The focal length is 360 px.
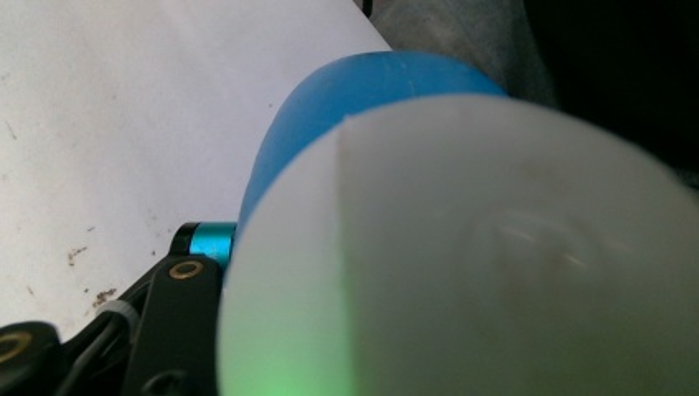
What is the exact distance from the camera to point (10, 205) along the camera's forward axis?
228 mm

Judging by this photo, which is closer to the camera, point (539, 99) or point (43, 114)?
point (43, 114)

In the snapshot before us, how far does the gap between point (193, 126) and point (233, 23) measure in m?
0.07

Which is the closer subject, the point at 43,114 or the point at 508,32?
the point at 43,114

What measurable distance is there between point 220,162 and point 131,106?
0.239 ft

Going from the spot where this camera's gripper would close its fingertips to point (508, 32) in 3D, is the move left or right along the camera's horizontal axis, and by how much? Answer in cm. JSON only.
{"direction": "right", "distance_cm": 12.8}

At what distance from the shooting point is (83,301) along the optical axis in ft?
0.71

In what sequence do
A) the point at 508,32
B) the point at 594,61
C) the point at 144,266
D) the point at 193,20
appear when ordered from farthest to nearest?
the point at 508,32
the point at 594,61
the point at 193,20
the point at 144,266

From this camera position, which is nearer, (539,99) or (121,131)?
(121,131)

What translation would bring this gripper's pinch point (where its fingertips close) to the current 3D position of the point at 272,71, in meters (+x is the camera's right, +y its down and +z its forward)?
(-0.060, -0.090, 0.119)

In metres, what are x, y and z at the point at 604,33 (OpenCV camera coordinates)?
(0.179, -0.116, 0.250)

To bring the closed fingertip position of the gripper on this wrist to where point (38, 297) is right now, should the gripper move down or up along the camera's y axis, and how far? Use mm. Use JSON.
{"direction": "down", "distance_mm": 54}

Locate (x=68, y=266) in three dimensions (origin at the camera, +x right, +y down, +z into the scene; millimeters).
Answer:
(-176, 43, 221)

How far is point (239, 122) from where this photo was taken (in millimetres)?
229

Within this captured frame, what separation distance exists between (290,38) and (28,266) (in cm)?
22.0

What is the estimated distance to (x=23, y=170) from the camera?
23.1cm

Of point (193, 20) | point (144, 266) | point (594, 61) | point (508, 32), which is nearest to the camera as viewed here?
point (144, 266)

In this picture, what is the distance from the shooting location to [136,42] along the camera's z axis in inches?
9.43

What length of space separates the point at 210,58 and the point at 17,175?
0.15 meters

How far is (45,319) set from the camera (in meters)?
0.22

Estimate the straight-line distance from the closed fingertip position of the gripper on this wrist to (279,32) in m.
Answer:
0.18

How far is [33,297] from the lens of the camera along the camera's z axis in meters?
0.22

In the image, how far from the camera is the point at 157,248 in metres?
0.22

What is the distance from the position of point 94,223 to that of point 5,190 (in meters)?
0.07

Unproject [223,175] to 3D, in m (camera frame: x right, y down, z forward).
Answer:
(-0.079, -0.014, 0.224)

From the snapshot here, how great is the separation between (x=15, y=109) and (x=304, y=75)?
0.636 ft

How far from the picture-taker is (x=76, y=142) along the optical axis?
9.13 inches
